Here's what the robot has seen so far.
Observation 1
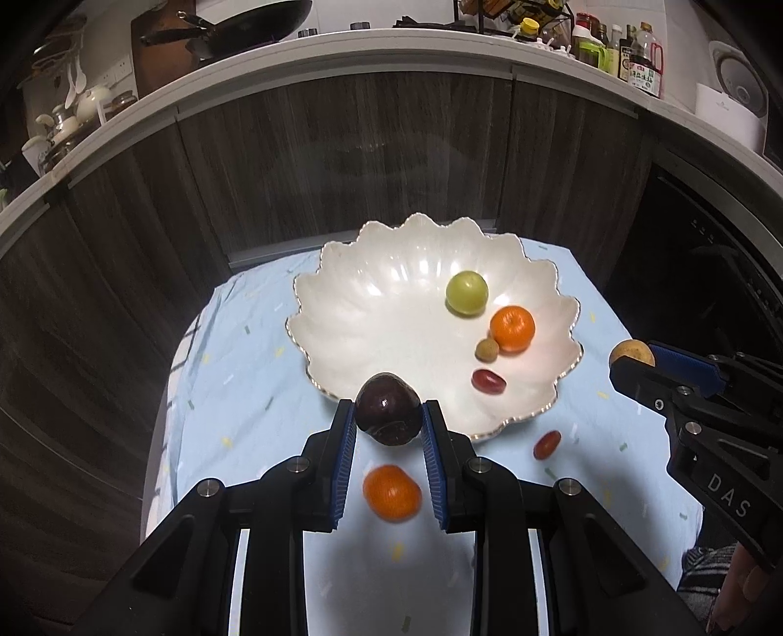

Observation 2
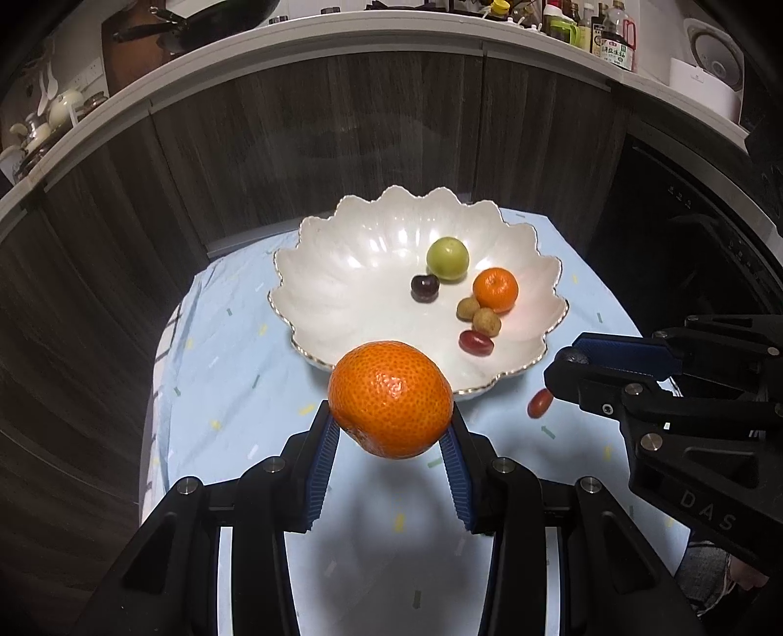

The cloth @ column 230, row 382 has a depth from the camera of 11 in.
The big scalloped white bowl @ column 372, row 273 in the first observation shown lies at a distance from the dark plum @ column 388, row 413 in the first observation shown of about 11 in.
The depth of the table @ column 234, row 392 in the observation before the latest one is 11 in.
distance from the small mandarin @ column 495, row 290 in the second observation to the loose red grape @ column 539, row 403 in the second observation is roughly 5 in
